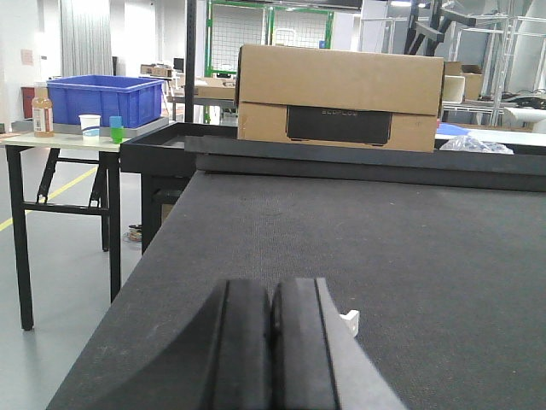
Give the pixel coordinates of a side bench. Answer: (51, 141)
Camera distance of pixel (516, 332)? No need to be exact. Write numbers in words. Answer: Sixteen inches
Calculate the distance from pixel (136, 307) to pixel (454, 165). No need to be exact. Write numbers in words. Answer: Thirty-two inches
